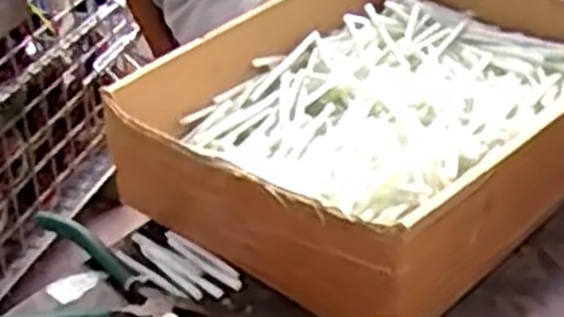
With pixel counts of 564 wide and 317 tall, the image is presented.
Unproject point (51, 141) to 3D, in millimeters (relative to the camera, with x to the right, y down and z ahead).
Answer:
(-323, -23, 1359)

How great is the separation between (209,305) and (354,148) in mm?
135

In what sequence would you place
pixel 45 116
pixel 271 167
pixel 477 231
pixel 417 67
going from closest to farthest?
1. pixel 477 231
2. pixel 271 167
3. pixel 417 67
4. pixel 45 116

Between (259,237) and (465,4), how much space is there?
292 millimetres

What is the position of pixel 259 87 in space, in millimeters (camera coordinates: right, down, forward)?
(-17, -52, 714)

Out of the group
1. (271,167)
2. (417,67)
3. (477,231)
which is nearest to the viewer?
(477,231)

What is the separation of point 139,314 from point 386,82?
0.817 ft

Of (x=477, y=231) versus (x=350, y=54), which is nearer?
(x=477, y=231)

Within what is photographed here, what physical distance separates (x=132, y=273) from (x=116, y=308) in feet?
0.088

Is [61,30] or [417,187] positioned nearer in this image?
[417,187]

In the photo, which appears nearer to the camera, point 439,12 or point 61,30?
point 439,12

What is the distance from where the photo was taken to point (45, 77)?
4.252ft

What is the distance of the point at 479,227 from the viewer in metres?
0.559

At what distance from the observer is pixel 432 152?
23.15 inches

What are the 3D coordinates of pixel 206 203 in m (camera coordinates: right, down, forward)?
(-0.047, 0.028, 0.616)

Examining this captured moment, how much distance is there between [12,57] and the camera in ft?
4.117

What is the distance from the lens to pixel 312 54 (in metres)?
0.733

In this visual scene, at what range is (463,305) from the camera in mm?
587

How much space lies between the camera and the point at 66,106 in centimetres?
137.7

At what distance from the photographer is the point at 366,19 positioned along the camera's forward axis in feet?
2.478

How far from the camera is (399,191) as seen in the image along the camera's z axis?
55.8cm

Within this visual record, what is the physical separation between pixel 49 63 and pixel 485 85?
773 millimetres

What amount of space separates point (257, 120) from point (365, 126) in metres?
0.087
